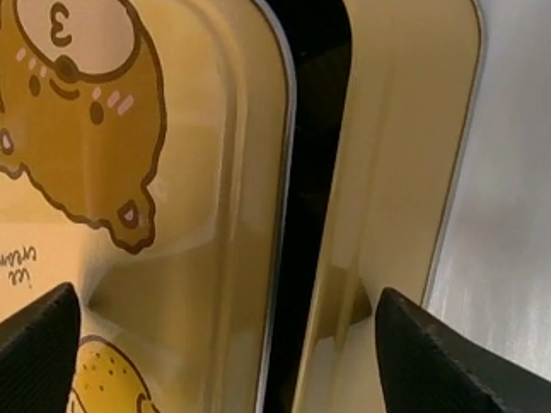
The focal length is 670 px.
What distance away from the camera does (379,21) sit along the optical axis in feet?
0.376

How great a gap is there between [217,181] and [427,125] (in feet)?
0.168

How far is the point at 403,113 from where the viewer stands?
12.9cm

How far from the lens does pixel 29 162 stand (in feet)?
0.473

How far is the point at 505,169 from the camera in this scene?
15.7cm

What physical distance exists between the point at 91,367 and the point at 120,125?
5.9 cm

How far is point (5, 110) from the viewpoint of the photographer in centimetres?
14.5

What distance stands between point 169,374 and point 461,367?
5.8 cm

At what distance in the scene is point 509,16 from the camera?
150 millimetres

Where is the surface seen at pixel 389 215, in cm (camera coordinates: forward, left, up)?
(13.8, -2.3, -0.2)

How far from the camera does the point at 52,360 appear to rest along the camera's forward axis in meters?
0.122

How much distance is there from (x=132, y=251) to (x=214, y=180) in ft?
0.092

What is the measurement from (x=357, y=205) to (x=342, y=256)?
10 mm

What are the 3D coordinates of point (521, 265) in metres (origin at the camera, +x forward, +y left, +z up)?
(0.159, -0.057, -0.014)

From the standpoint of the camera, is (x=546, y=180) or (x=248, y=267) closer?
(x=248, y=267)

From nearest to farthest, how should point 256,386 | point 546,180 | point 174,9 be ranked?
1. point 174,9
2. point 256,386
3. point 546,180

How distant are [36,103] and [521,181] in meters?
0.108

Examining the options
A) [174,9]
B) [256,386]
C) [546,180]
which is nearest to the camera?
[174,9]

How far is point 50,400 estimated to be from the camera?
12.1cm

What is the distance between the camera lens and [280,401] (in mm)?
134

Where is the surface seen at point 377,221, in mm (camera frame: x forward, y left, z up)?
(134, -20, -3)

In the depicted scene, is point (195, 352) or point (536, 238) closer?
point (195, 352)
